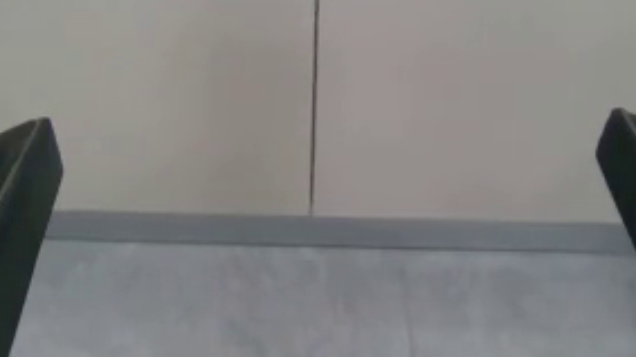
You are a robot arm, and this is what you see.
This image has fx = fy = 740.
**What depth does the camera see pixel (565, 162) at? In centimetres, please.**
About 86.8 centimetres.

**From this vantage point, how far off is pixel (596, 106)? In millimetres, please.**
About 807 millimetres.

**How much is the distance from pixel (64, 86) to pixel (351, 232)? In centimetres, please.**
About 44.4 centimetres.

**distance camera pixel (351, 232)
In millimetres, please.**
About 1033 millimetres.

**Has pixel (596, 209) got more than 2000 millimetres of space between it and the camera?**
No.

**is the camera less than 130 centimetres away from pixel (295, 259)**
Yes.

